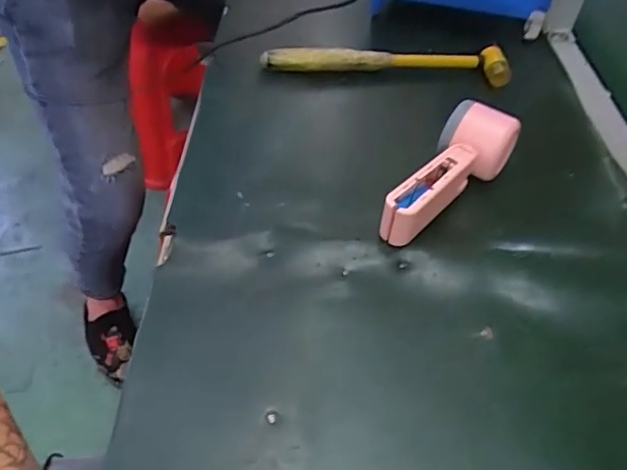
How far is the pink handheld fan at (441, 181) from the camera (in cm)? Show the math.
Edges: (501, 111), (393, 246)
Actual span across the line of sight: about 14.1 cm
Span in pixels = sqrt((501 - 393)^2 + (246 - 111)^2) = 173 px
Focal length: about 560 px
Distance from the camera = focal length * actual span / span in pixels = 560 * 14.1 / 173 = 45.6 cm
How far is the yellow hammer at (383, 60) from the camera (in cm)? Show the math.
Edges: (263, 66), (509, 66)
Actual span across the line of sight: about 26.5 cm
Span in pixels = 509 - 263 = 246 px
Distance from the camera = focal length * actual span / span in pixels = 560 * 26.5 / 246 = 60.3 cm
